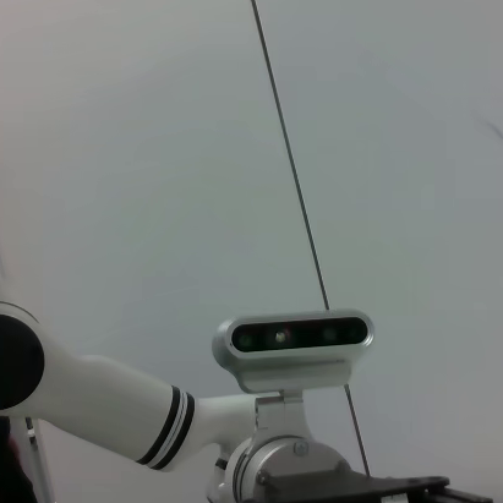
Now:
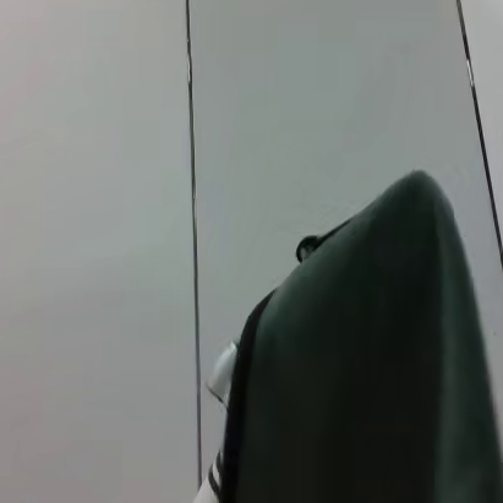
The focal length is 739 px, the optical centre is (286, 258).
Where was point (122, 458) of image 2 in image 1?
[234, 227]
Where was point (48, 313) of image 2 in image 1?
[129, 106]
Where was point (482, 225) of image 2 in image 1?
out of view
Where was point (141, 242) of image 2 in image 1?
[199, 12]
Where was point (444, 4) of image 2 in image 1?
out of view
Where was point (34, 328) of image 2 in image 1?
[121, 123]
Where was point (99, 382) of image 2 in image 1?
[195, 162]
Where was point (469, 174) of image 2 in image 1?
out of view
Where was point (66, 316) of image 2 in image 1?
[147, 104]
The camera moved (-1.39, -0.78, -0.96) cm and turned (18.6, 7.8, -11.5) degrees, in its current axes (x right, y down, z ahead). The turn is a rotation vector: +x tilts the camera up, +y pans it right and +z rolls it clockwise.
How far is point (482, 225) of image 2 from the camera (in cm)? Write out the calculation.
Same point in image 1: out of view, so can't triangulate
Depth by eye ~ 89.6 cm
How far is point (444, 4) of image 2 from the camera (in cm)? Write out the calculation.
Same point in image 1: out of view, so can't triangulate
Depth by eye ~ 97.4 cm
